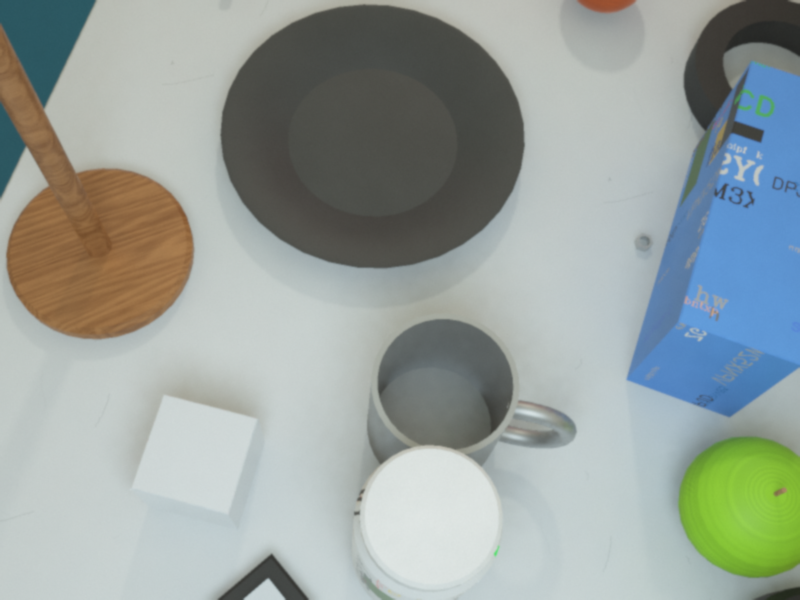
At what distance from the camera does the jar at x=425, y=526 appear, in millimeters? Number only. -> 428
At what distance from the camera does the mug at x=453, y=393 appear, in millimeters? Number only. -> 570
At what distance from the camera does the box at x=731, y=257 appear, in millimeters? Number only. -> 505
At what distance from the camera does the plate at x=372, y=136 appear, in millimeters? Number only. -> 629
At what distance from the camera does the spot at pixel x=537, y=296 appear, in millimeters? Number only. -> 599
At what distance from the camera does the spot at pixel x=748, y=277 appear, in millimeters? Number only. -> 501
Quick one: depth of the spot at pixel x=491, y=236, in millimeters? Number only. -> 612
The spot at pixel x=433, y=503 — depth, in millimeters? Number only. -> 432
